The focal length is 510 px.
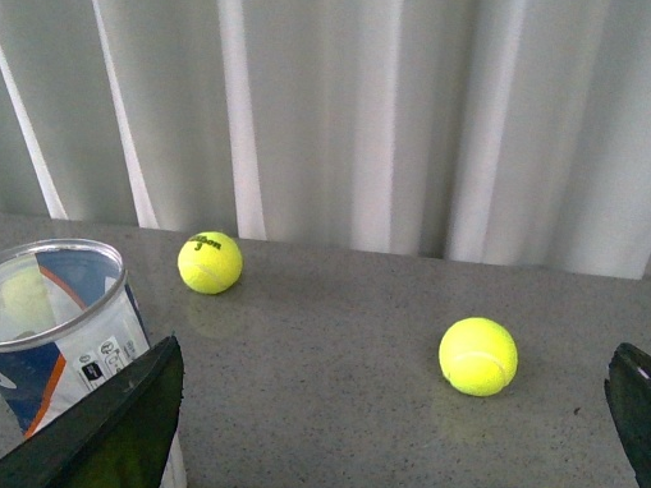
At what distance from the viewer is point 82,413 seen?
7.7 cm

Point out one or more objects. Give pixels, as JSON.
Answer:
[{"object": "tennis can", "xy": [42, 335]}]

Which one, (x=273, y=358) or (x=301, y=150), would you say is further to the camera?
(x=301, y=150)

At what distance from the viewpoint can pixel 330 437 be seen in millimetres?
419

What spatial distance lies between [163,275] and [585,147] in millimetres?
526

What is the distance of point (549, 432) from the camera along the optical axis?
0.421m

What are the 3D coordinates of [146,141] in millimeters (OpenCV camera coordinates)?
(-221, -127, 636)

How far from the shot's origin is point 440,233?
67.8cm

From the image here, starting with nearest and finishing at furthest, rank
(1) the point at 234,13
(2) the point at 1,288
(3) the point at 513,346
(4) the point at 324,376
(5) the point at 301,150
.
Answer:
1. (2) the point at 1,288
2. (3) the point at 513,346
3. (4) the point at 324,376
4. (1) the point at 234,13
5. (5) the point at 301,150

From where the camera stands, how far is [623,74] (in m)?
0.527

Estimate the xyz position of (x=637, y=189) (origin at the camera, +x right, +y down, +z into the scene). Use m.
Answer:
(0.361, -0.063, 0.571)

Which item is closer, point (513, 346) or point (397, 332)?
point (513, 346)

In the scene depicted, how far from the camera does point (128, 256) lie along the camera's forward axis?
26.00 inches

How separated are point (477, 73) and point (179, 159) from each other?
384 mm

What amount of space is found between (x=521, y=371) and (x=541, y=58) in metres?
0.318

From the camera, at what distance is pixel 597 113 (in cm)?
56.0

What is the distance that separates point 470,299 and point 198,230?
1.282 feet

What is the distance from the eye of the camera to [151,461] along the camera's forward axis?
8.9 centimetres
